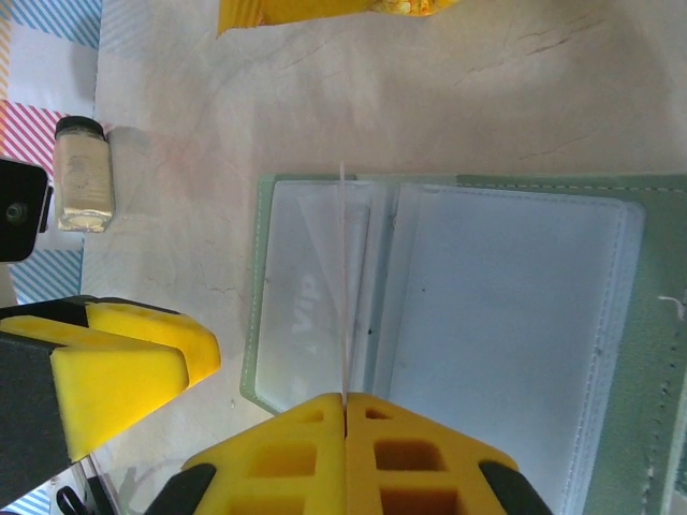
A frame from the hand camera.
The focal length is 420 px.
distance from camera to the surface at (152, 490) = 30.6 centimeters
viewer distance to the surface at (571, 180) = 10.0 centimeters
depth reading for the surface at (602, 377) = 8.9 centimeters
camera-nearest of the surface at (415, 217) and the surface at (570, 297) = The surface at (570, 297)
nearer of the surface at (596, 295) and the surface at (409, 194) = The surface at (596, 295)
